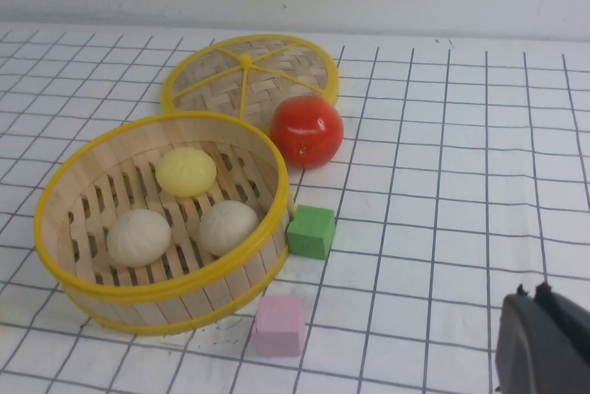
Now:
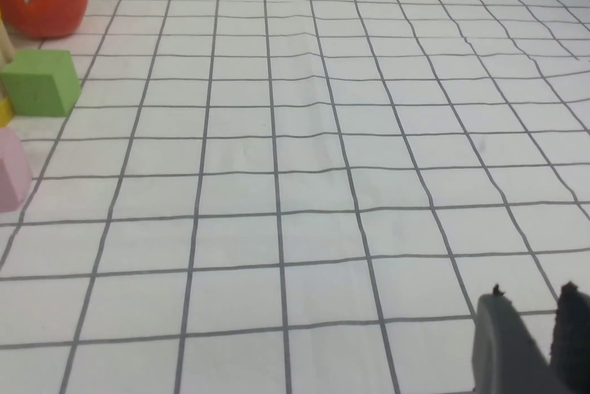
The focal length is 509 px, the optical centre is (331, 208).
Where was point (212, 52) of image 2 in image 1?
[437, 193]
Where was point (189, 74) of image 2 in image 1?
[417, 220]
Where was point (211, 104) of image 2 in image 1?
[435, 259]
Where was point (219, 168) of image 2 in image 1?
[442, 336]
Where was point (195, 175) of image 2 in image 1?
[423, 342]
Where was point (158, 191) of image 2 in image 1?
[395, 354]
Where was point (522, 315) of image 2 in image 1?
out of view
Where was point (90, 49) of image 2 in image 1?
[339, 181]
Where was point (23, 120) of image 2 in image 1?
[295, 259]
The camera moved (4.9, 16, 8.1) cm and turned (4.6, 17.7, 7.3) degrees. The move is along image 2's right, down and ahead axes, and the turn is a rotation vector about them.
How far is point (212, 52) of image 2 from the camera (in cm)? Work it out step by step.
Match in image 1: (437, 193)
Lens distortion: small
With the camera's turn undone = (437, 193) rotated by (-4.6, -17.7, -7.3) degrees = (278, 231)
Disparity in y = 231 − 52 = 179 px
Pixels from centre = 231 − 208 = 23 px
Depth = (focal length × move down − pixels from centre × move ahead) ÷ disparity = (509 × 16 − 23 × 8.1) ÷ 179 = (8144 − 186.3) ÷ 179 = 7957.7 ÷ 179 = 44.5 cm
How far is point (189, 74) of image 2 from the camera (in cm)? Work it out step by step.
Match in image 1: (417, 220)
Lens distortion: small
With the camera's turn undone = (417, 220) rotated by (-4.6, -17.7, -7.3) degrees = (262, 260)
Disparity in y = 260 − 74 = 186 px
Pixels from centre = 260 − 208 = 52 px
Depth = (focal length × move down − pixels from centre × move ahead) ÷ disparity = (509 × 16 − 52 × 8.1) ÷ 186 = (8144 − 421.2) ÷ 186 = 7722.8 ÷ 186 = 41.5 cm
